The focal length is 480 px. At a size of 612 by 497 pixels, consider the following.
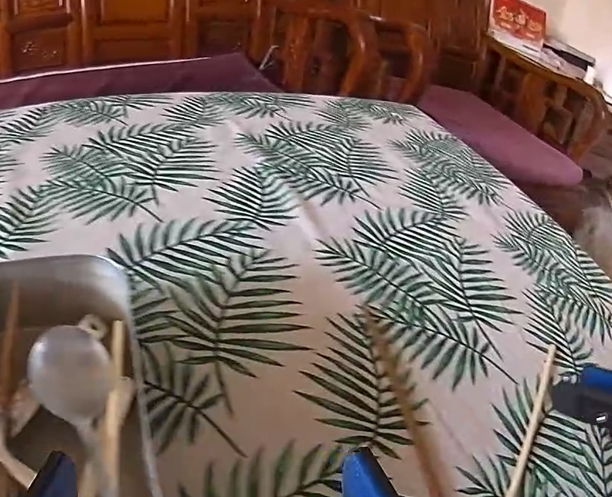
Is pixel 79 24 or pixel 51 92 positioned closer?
pixel 51 92

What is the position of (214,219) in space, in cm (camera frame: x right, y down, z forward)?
(-7.4, -2.4, 38.6)

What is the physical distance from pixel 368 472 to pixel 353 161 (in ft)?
1.516

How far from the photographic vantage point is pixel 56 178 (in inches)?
15.76

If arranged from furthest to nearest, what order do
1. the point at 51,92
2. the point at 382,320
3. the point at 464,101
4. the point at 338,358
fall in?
the point at 464,101
the point at 51,92
the point at 382,320
the point at 338,358

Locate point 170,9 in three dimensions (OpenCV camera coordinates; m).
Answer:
(-0.320, -0.648, 1.115)

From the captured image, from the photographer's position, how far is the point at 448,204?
1.664 ft

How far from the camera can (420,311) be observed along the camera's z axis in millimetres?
348

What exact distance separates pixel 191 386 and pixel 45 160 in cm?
31.4

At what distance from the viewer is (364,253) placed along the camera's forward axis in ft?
1.279

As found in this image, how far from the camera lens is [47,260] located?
231 mm

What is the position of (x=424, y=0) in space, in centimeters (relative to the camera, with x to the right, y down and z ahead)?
(42.0, -82.3, 138.8)

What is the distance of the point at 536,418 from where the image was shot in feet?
0.947

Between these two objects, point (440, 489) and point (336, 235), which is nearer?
point (440, 489)

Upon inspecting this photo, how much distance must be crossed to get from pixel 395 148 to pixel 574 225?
3.177 ft

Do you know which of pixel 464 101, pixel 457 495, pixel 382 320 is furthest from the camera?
pixel 464 101

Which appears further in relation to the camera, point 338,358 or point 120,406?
point 338,358

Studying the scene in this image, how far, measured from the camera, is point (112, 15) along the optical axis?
1058 millimetres

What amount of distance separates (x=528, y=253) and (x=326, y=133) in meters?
0.282

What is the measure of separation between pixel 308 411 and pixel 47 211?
0.270m

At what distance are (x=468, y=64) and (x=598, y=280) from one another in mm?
1285

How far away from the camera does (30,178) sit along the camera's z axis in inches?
15.50

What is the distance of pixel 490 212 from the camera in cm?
52.0
